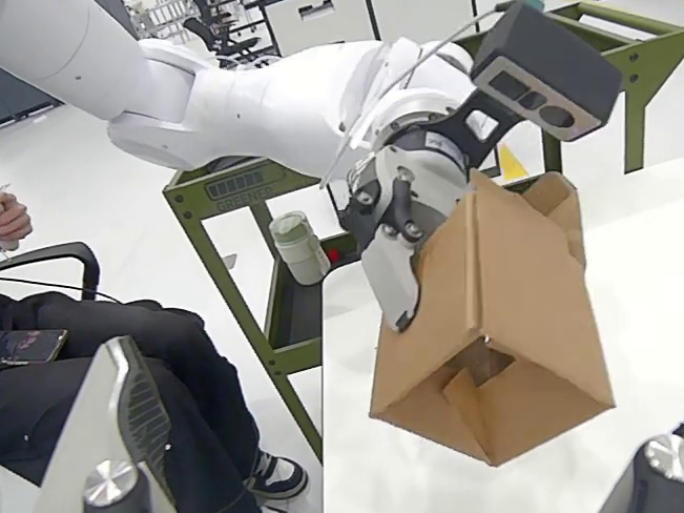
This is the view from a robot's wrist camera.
The true width of the small brown cardboard carton near (482, 398) is 4.0 inches.
The camera sees the small brown cardboard carton near (482, 398) at a depth of 9.8 inches.
